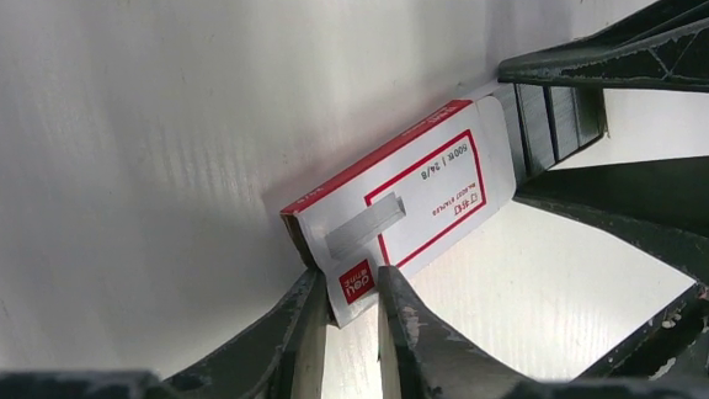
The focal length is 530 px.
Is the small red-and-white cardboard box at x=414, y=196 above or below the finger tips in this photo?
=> The small red-and-white cardboard box at x=414, y=196 appears above the finger tips in the photo.
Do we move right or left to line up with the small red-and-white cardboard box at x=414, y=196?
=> Right.
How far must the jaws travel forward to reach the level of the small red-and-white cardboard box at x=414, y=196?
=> I'd say 1.7 cm.
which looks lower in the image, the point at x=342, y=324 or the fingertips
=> The point at x=342, y=324 is lower in the image.
